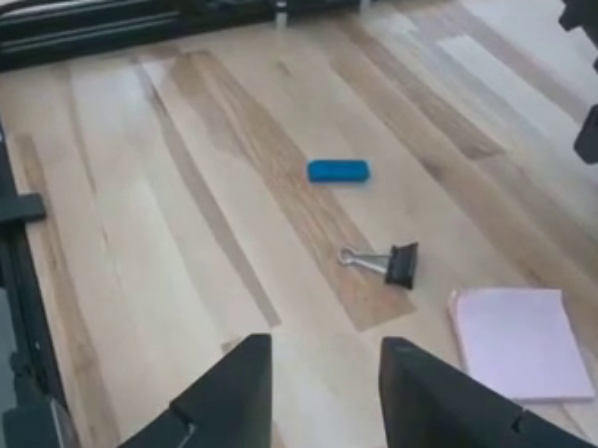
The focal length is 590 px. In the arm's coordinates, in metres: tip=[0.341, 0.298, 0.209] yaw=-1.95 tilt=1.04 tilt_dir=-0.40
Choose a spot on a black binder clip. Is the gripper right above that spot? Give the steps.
Black binder clip: pixel (397, 265)
Where the gripper would land: below the image
Gap right in the image ≈ 0.086 m
Gap up in the image ≈ 0.206 m
Image right, in the arm's axes = (cos(yaw), sin(yaw)) = (cos(-1.95), sin(-1.95)) = (-0.370, -0.929)
Image up, in the arm's axes = (-sin(yaw), cos(yaw)) = (0.929, -0.370)
Move = gap right * image right + gap up * image up = 0.086 * (-0.370, -0.929) + 0.206 * (0.929, -0.370) = (0.160, -0.156) m
Target = tip + move = (0.341, 0.298) + (0.160, -0.156) = (0.501, 0.142) m
Length of the move = sqrt(0.160^2 + (-0.156)^2) = 0.223 m
Lined up (within 0.02 m)? 0.223 >= 0.02, so no
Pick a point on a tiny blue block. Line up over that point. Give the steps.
Tiny blue block: pixel (328, 171)
Where the gripper would land: below the image
Gap right in the image ≈ 0.043 m
Gap up in the image ≈ 0.306 m
Image right, in the arm's axes = (cos(yaw), sin(yaw)) = (cos(-1.95), sin(-1.95)) = (-0.370, -0.929)
Image up, in the arm's axes = (-sin(yaw), cos(yaw)) = (0.929, -0.370)
Move = gap right * image right + gap up * image up = 0.043 * (-0.370, -0.929) + 0.306 * (0.929, -0.370) = (0.268, -0.153) m
Target = tip + move = (0.341, 0.298) + (0.268, -0.153) = (0.609, 0.145) m
Length of the move = sqrt(0.268^2 + (-0.153)^2) = 0.309 m
Lined up before moving (within 0.02 m)? 0.309 >= 0.02, so no
